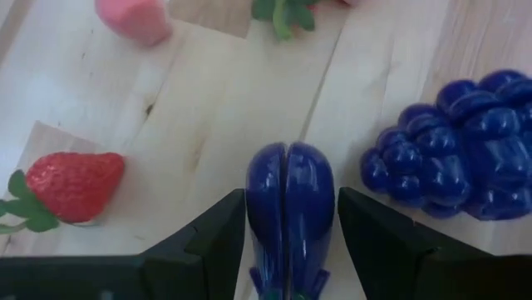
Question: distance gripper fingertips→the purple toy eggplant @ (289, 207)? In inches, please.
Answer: around 0.7 inches

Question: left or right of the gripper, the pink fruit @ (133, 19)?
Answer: left

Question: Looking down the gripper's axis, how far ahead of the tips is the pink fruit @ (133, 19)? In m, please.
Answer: around 0.035 metres

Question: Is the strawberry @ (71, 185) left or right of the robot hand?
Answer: left

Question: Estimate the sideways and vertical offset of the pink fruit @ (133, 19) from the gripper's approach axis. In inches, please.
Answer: 2.7 inches to the left / 2.7 inches up

